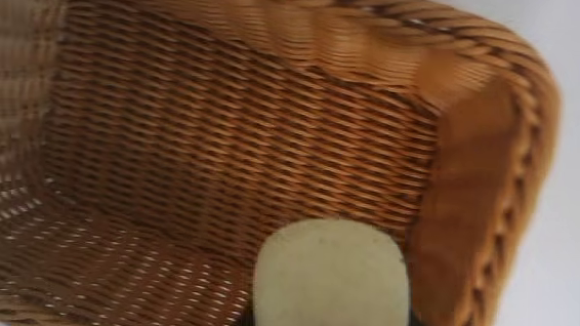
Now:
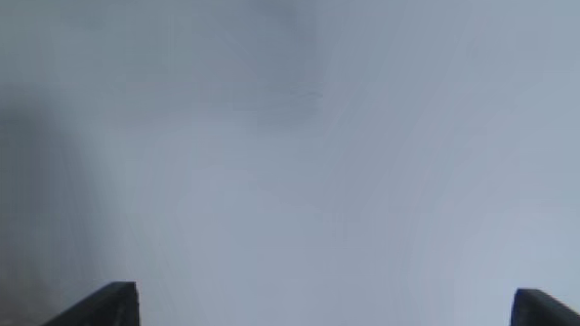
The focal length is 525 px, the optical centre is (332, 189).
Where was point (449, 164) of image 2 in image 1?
out of view
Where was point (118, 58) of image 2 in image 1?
out of view
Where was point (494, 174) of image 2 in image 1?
out of view
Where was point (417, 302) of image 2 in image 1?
out of view
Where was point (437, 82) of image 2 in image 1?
out of view
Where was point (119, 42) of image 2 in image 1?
out of view
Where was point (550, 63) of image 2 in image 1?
out of view
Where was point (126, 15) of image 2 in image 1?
out of view
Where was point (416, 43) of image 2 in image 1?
out of view
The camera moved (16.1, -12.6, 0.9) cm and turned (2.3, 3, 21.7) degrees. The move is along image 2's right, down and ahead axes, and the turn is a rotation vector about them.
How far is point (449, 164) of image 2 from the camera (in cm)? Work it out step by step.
In image 1: out of view, so can't triangulate
Estimated depth: about 26.9 cm
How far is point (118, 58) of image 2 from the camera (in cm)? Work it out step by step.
In image 1: out of view, so can't triangulate
Estimated depth: about 26.4 cm
